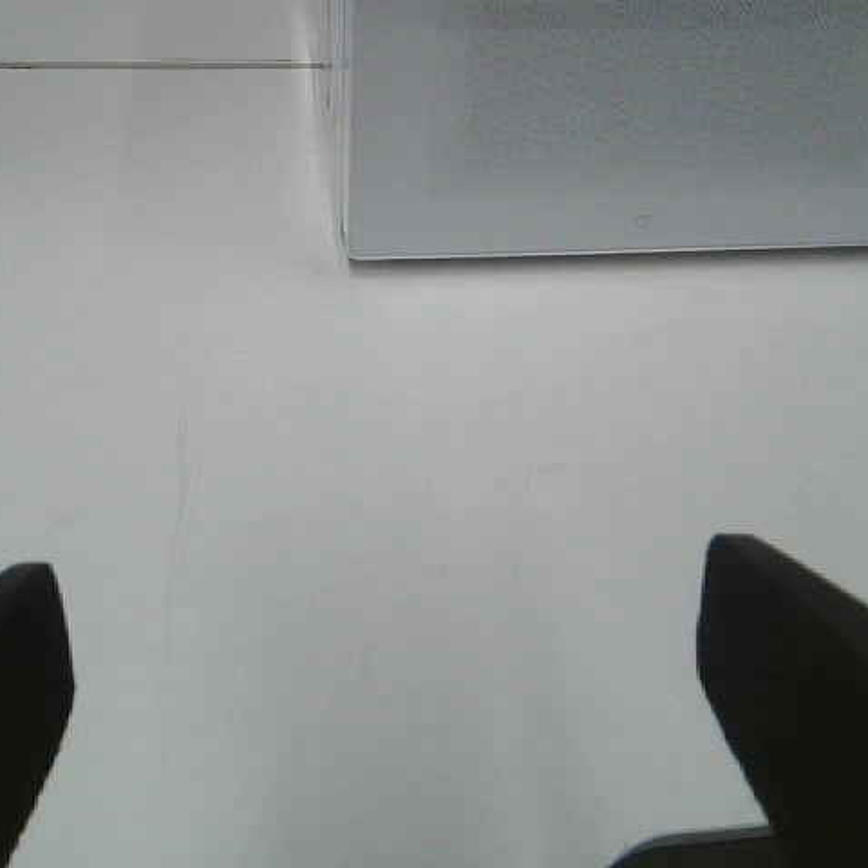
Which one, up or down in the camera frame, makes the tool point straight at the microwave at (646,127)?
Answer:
up
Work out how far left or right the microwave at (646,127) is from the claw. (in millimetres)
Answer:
right: 143
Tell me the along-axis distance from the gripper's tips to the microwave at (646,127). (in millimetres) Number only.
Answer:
397
